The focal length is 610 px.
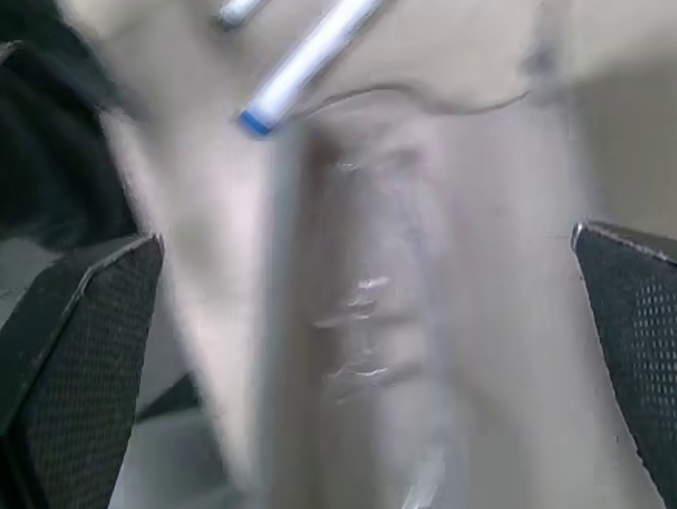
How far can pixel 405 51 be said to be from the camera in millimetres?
221

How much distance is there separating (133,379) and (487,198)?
0.132m

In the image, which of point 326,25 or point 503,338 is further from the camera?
point 326,25

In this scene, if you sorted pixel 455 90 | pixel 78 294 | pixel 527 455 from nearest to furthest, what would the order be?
1. pixel 78 294
2. pixel 527 455
3. pixel 455 90

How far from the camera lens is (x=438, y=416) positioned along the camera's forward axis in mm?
180

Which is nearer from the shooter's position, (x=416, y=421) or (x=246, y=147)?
(x=416, y=421)

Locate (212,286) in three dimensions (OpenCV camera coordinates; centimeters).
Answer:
(-4.8, 1.2, 23.6)

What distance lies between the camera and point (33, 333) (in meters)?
0.065

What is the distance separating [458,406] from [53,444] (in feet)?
0.436

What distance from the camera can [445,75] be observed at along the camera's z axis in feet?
0.688

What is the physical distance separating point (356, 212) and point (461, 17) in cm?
7.9

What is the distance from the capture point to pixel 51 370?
0.208ft

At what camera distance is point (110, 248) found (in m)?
0.085

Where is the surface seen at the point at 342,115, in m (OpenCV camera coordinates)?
(0.002, -0.052, 0.227)

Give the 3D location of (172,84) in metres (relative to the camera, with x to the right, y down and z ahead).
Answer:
(-0.079, -0.081, 0.285)

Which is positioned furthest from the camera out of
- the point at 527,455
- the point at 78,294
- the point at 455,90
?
the point at 455,90

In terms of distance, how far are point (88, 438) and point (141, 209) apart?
212mm

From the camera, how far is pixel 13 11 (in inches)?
7.95

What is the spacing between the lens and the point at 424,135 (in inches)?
8.17

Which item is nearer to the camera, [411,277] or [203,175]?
[411,277]

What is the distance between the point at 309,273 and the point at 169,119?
0.385 ft

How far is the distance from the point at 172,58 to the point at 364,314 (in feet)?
0.565

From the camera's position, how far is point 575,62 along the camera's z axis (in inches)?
7.34
